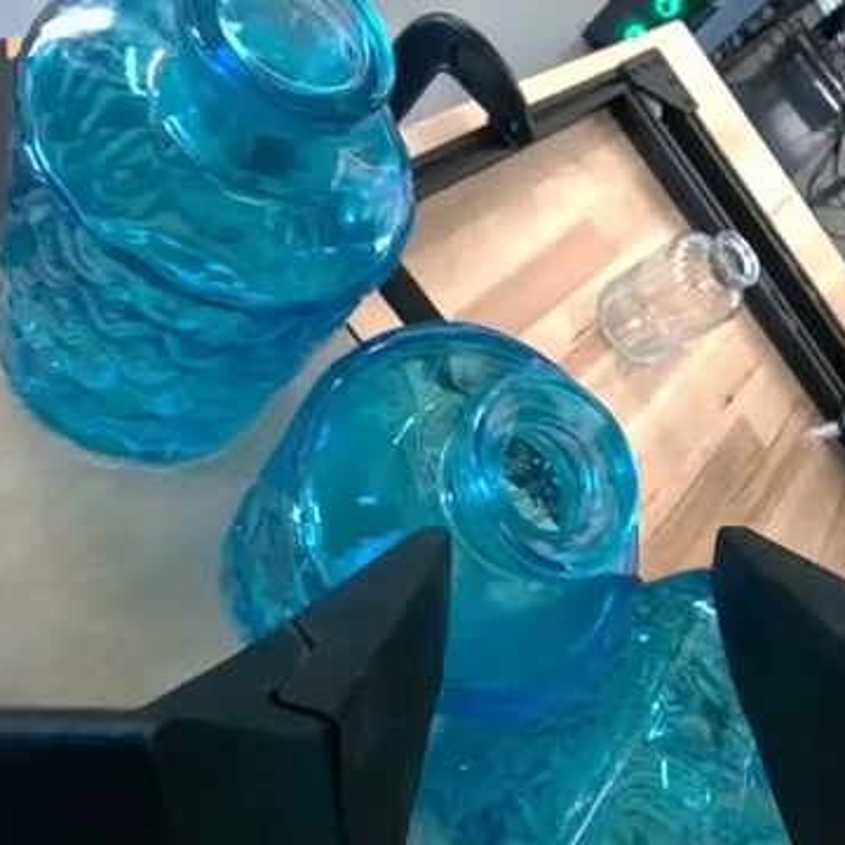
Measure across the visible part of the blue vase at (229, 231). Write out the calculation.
Real span ~ 6.6 cm
Edge pixels: (8, 231), (407, 231)
Span in the image = 407 - 8 = 399 px
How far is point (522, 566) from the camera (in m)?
0.117
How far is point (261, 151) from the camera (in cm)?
11.0
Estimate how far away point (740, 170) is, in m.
0.670
